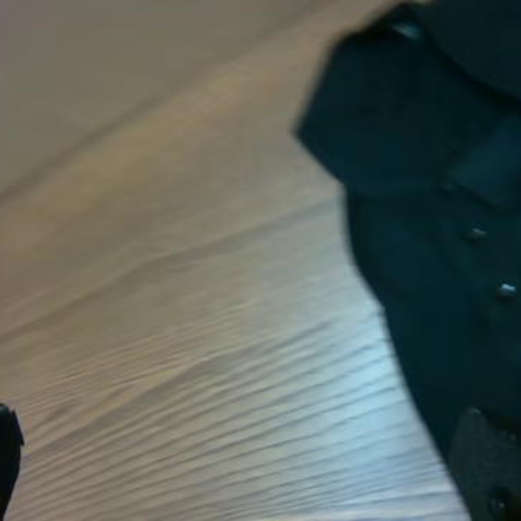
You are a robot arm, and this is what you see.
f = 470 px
end effector to the black cloth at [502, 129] axial - 9.1in
Camera frame vertical offset sign from the gripper's centerline for the black cloth - Up
